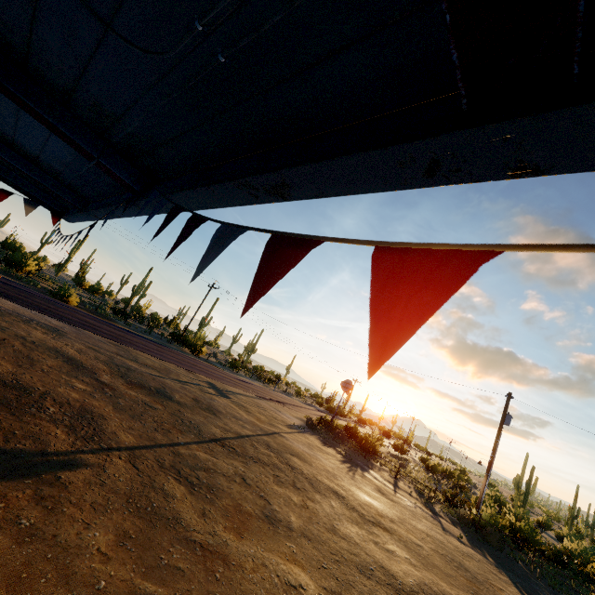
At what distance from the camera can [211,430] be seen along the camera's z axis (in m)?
10.6

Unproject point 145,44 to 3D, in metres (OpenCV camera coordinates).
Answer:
(-0.87, -1.46, 1.71)

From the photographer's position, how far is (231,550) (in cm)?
513

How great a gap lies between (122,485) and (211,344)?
66.0 meters

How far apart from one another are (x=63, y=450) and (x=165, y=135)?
611 centimetres

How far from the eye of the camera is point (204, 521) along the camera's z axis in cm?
559

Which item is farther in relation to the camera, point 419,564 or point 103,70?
point 419,564

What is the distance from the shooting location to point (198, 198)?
2543mm

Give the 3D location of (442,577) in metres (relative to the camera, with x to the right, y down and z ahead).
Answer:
(4.06, 7.87, 8.35)

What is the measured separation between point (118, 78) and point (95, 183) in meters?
3.17

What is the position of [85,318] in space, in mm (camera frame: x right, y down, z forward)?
(-13634, 1343, 19094)

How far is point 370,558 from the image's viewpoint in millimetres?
7312

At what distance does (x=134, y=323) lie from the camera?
33.8 m

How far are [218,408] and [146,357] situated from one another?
236 inches

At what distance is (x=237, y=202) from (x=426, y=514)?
59.5 feet

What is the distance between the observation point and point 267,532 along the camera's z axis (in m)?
6.30

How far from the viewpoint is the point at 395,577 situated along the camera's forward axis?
697 cm

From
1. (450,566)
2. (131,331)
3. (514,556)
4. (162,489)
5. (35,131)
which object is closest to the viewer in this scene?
(35,131)

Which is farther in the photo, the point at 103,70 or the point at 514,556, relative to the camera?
the point at 514,556

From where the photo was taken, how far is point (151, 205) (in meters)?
3.33

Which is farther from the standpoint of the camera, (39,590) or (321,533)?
(321,533)

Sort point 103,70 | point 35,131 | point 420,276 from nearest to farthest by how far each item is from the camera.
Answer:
point 420,276
point 103,70
point 35,131

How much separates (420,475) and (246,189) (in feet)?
118
